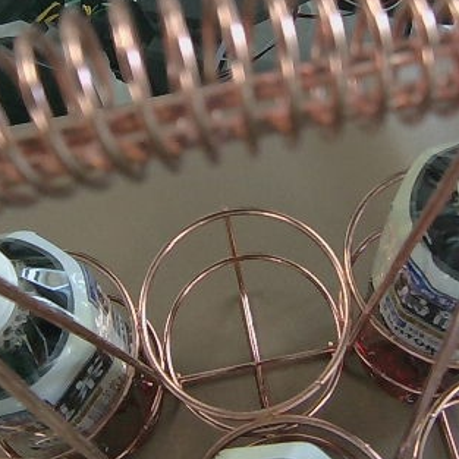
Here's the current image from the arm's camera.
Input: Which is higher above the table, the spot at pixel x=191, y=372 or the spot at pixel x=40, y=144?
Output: The one that's higher is the spot at pixel x=40, y=144.
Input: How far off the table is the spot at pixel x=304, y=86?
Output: The spot at pixel x=304, y=86 is 32.1 centimeters above the table.
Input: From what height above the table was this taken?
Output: The lens's height over the table is 38.5 centimeters.
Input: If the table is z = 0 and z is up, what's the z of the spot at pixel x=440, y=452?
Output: Relative to the table, the height of the spot at pixel x=440, y=452 is 0.0 centimeters.
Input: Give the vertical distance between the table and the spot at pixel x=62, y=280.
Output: Measured up from the table, the spot at pixel x=62, y=280 is at 18.1 centimeters.
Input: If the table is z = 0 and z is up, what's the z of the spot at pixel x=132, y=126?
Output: The spot at pixel x=132, y=126 is 32.0 centimeters above the table.
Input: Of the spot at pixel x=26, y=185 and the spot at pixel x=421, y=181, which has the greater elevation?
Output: The one that's higher is the spot at pixel x=26, y=185.
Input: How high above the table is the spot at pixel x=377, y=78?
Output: The spot at pixel x=377, y=78 is 32.1 centimeters above the table.
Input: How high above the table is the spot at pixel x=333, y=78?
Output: The spot at pixel x=333, y=78 is 32.2 centimeters above the table.
